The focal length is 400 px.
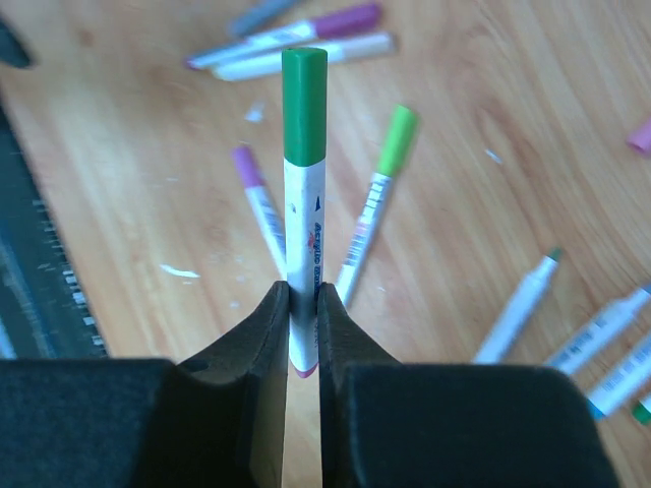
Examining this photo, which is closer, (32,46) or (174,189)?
(174,189)

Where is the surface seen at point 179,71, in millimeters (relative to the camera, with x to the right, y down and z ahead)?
(-108, -128, 296)

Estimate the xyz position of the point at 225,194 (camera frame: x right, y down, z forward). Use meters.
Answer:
(-0.072, -0.035, 0.294)

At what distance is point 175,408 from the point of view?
0.137 feet

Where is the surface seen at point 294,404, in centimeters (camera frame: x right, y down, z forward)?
(-2.1, 12.1, 29.4)

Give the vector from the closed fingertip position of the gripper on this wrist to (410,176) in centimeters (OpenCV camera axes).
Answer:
(6.1, -6.0, 9.7)

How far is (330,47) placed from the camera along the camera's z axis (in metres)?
0.245

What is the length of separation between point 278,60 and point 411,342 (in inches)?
8.04

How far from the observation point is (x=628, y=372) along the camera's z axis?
0.210 metres

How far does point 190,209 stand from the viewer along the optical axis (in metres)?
0.307

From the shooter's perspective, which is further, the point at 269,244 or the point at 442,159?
the point at 269,244

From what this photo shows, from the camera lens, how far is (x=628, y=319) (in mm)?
207

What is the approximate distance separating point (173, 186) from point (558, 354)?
287mm

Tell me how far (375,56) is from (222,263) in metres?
0.181

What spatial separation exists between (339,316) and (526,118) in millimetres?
181

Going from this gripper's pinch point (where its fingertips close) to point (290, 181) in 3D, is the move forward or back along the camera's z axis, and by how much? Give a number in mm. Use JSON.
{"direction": "back", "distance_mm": 33}

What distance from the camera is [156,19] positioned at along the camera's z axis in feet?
0.979

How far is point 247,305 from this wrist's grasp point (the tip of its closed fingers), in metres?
0.161

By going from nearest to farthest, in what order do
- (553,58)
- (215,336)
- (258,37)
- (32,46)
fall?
(553,58)
(258,37)
(215,336)
(32,46)

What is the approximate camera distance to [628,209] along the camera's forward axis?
0.209 m

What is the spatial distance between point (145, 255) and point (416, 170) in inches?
8.97

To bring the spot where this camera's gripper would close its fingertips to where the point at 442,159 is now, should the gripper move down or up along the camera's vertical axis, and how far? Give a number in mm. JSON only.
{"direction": "up", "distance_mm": 69}

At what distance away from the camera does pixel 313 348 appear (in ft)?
0.498

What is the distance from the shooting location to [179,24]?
0.292 meters

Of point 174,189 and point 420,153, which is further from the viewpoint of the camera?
point 174,189

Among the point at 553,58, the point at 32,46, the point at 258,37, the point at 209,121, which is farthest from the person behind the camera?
the point at 32,46

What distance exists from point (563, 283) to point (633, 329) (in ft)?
0.139
